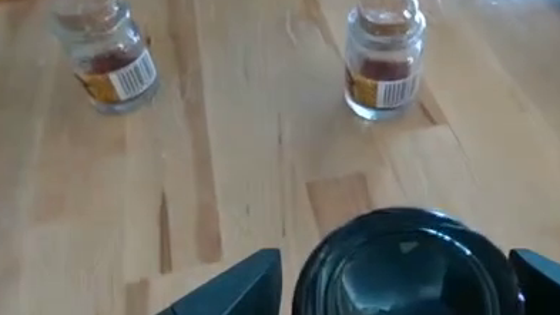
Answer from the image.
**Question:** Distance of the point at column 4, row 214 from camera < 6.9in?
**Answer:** Nope.

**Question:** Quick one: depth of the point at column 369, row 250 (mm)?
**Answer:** 88mm, roughly.

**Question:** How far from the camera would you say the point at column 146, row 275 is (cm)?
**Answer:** I'd say 21cm.

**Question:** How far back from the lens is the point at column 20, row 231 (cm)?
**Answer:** The camera is 23cm from the point at column 20, row 231.

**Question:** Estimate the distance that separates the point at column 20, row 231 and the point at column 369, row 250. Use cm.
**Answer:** I get 20cm.

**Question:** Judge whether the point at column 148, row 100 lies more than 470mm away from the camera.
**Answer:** Nope.

